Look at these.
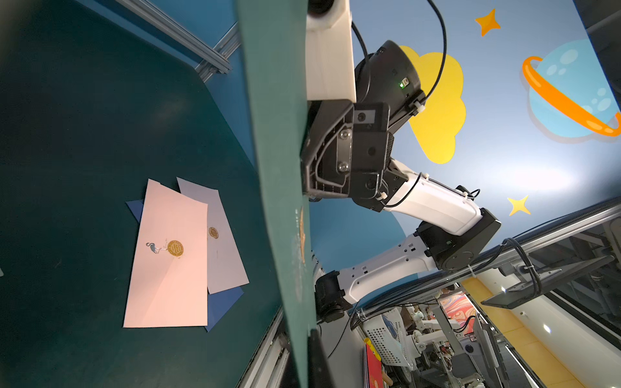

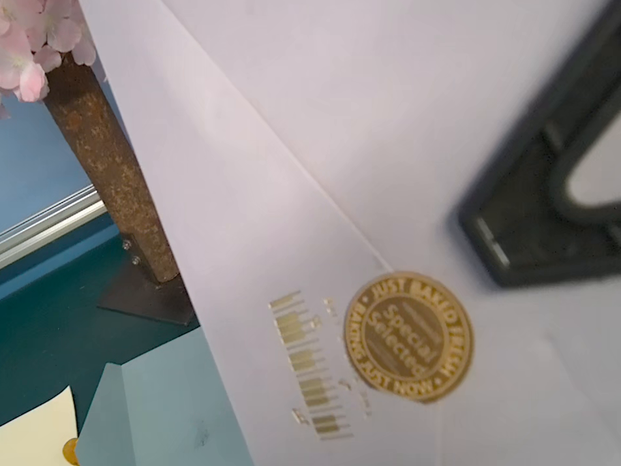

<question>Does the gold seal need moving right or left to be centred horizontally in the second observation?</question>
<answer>left</answer>
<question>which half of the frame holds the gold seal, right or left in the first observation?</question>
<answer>left</answer>
